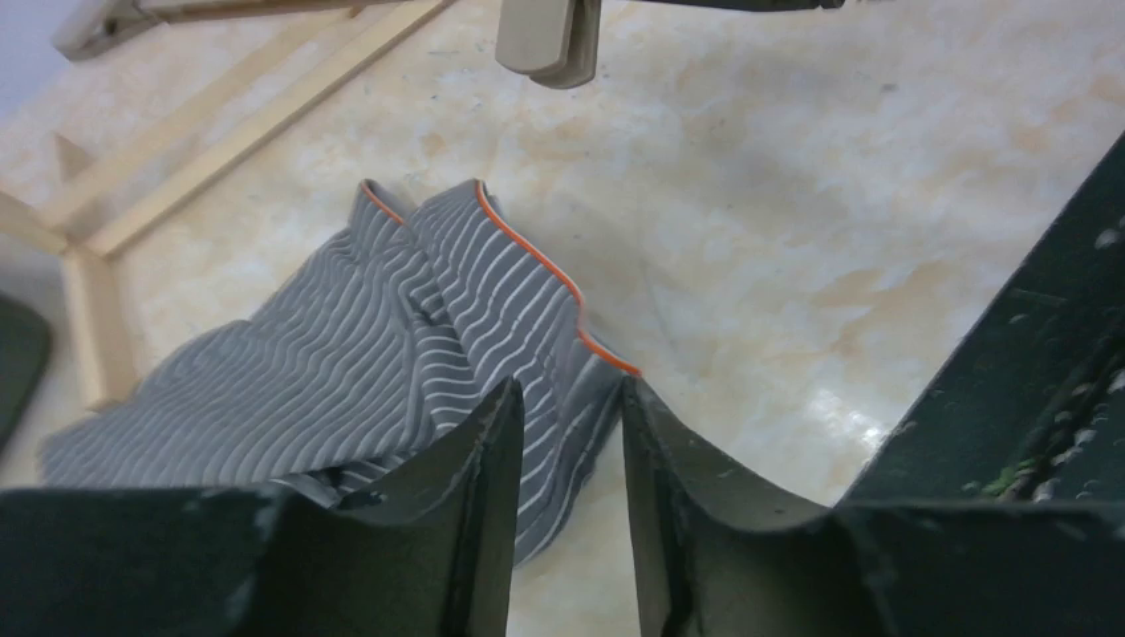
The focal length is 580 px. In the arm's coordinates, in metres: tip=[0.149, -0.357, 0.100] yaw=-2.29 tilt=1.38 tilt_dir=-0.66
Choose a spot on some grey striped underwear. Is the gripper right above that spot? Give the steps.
Grey striped underwear: at (427, 308)
Spot straight below the gripper: (640, 472)
Offset right in the image ≈ -0.076 m
Offset up in the image ≈ 0.061 m
Image right, in the arm's axes = (cos(yaw), sin(yaw)) = (cos(-2.29), sin(-2.29)) = (-0.659, -0.752)
Image up, in the arm's axes = (-sin(yaw), cos(yaw)) = (0.752, -0.659)
Move = offset right × image right + offset up × image up = -0.076 × (-0.659, -0.752) + 0.061 × (0.752, -0.659) = (0.096, 0.017) m
Target = tip + move = (0.149, -0.357) + (0.096, 0.017) = (0.245, -0.340) m
Length of the move = √(0.096² + 0.017²) = 0.097 m
Lined up (within 0.02 m)? 0.097 ≥ 0.02, so no
